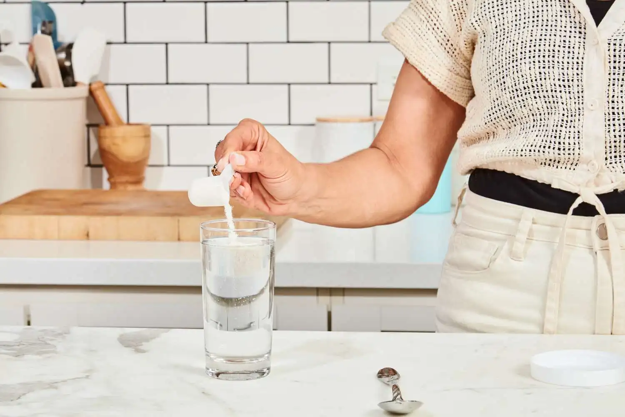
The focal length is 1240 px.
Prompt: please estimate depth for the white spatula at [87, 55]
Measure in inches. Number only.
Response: 76.8

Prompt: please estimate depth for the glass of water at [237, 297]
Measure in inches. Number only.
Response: 44.5

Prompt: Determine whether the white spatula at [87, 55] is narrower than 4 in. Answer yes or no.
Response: yes

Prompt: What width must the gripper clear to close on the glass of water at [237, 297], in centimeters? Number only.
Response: 6.4

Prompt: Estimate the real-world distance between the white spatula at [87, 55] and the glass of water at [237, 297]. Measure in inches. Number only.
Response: 36.5

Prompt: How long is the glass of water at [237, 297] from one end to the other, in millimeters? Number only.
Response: 147

